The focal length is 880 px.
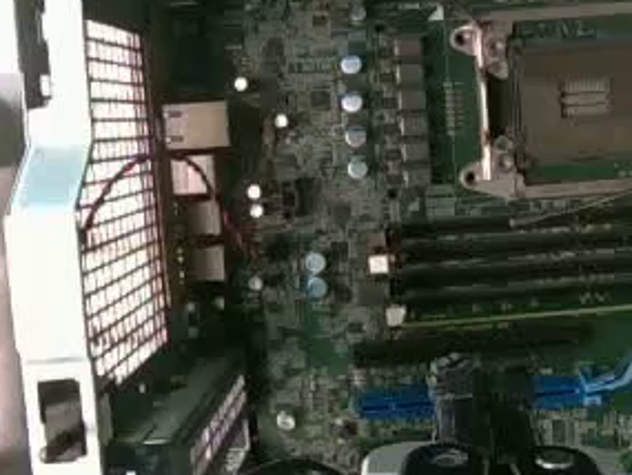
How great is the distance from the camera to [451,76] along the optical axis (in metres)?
0.342

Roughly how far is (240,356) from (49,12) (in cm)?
17.5

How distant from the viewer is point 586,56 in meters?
0.334

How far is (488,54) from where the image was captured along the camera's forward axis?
1.098ft

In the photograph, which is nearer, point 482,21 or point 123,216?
point 123,216

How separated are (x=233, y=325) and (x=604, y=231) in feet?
0.502

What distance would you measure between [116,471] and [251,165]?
138mm

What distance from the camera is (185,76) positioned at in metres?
0.348

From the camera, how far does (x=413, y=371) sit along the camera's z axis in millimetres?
361

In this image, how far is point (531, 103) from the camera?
13.33 inches

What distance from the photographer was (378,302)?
0.357m

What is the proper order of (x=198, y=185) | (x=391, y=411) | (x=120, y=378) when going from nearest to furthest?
1. (x=120, y=378)
2. (x=198, y=185)
3. (x=391, y=411)

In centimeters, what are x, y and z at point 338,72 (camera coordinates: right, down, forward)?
(0.9, -6.6, 34.7)

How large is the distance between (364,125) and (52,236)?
0.164 metres

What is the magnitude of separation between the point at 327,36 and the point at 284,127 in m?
0.040

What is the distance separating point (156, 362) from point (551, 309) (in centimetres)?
15.2

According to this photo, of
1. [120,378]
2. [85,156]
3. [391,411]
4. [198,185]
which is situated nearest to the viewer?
[85,156]

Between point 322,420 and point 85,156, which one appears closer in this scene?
point 85,156

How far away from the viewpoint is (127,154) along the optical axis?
0.299m

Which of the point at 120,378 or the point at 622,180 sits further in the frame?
the point at 622,180

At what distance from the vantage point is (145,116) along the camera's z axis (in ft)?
1.053

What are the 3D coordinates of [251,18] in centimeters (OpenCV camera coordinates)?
(-2.6, -8.8, 34.9)

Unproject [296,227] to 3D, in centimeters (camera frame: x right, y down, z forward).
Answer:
(-0.7, -0.5, 35.8)
